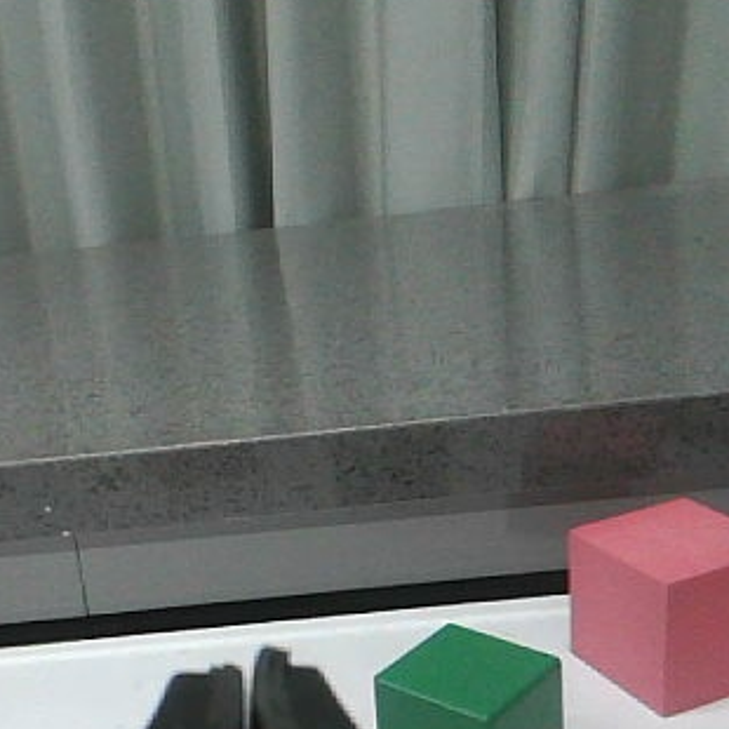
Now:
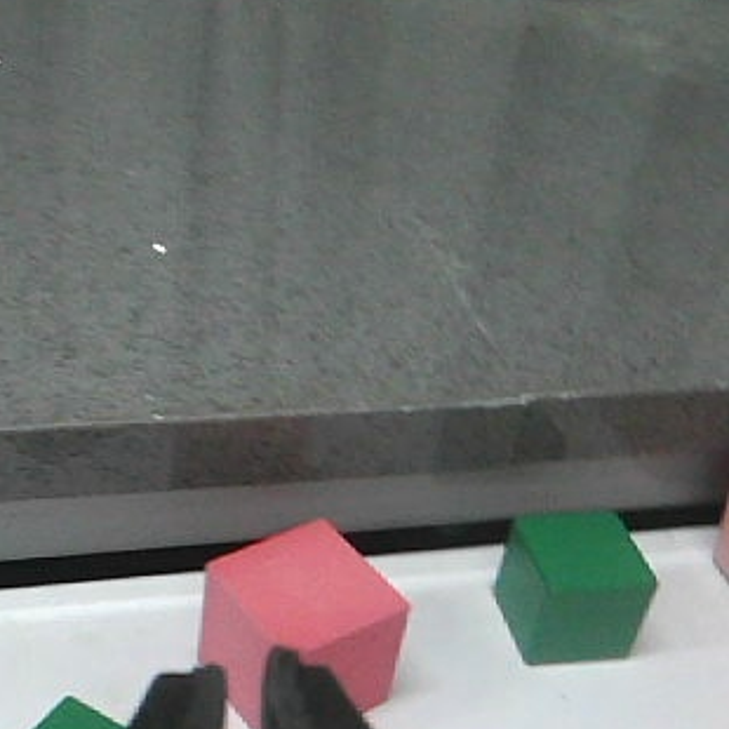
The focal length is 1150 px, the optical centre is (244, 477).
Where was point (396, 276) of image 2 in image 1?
[723, 320]
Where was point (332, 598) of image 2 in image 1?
[706, 541]
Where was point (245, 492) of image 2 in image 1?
[599, 496]
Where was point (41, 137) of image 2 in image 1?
[371, 287]
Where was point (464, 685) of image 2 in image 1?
out of view
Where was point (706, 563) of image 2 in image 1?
out of view
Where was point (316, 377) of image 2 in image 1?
[657, 378]
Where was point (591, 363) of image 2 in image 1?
out of view
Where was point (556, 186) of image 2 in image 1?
out of view
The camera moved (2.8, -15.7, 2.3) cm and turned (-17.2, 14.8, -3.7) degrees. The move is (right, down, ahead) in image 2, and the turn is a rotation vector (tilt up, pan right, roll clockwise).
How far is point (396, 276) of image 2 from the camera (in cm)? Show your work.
In image 1: (723, 320)
Lens distortion: small
Corrected for the turn = (723, 320) rotated by (17.2, -14.8, 3.7) degrees = (445, -10)
Parallax in y = -10 − 276 = -286 px
Pixels from centre = -10 − 477 = -487 px
Depth = (focal length × move down − pixels from centre × move ahead) ÷ parallax = (1150 × (-15.7) − (-487) × 2.3) ÷ (-286) = (-18055 − (-1120.1)) ÷ (-286) = -16934.9 ÷ (-286) = 59.2 cm
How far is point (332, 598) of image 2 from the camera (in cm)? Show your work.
In image 1: (706, 541)
Lens distortion: small
Corrected for the turn = (706, 541) rotated by (17.2, -14.8, 3.7) degrees = (399, 215)
Parallax in y = 215 − 598 = -383 px
Pixels from centre = 215 − 477 = -262 px
Depth = (focal length × move down − pixels from centre × move ahead) ÷ parallax = (1150 × (-15.7) − (-262) × 2.3) ÷ (-383) = (-18055 − (-602.6)) ÷ (-383) = -17452.4 ÷ (-383) = 45.6 cm
